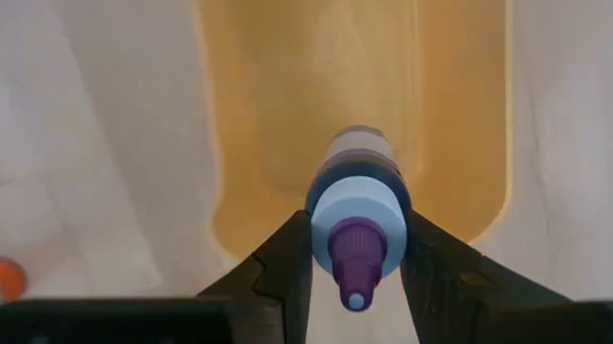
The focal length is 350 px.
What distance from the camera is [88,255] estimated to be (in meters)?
0.246

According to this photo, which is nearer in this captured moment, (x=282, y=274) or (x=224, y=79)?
(x=282, y=274)

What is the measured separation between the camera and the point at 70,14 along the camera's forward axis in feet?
0.696

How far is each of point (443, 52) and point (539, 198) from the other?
132 mm

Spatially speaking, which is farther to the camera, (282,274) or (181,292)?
(181,292)

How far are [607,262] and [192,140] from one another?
1.036 ft

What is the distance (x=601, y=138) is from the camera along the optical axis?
0.759 ft

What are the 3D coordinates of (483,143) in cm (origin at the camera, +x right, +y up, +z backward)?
(9.2, 1.5, -17.6)

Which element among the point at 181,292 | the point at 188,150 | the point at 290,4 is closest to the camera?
the point at 290,4

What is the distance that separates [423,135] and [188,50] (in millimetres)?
161

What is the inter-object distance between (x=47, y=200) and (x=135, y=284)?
0.272ft

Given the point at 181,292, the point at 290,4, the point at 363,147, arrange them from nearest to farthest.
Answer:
the point at 363,147, the point at 290,4, the point at 181,292

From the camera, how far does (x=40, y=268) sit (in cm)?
24.8

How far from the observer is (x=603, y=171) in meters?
0.237

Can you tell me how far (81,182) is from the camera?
0.771 feet

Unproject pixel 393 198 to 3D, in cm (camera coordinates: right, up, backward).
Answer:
(2.4, -0.7, -9.6)

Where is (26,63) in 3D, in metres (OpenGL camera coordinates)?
(-0.177, 0.069, -0.218)

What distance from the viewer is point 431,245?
7.6 cm

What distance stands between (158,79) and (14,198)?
13.1cm

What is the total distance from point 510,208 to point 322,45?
0.175 metres

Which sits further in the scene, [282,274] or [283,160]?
[283,160]

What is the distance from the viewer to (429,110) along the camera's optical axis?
0.219m

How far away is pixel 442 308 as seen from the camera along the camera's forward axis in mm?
69
